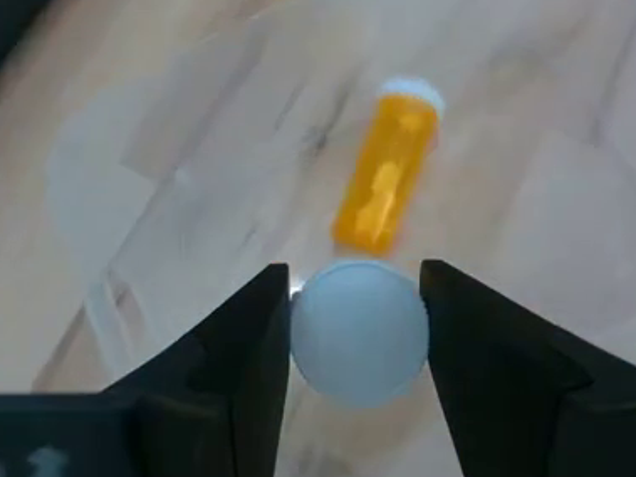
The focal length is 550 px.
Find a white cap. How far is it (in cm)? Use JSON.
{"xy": [359, 321], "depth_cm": 9.5}
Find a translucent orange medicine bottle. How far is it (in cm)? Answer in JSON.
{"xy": [401, 135], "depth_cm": 19.8}
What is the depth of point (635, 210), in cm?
20.8
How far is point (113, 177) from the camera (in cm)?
22.8
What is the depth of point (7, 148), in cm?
23.5
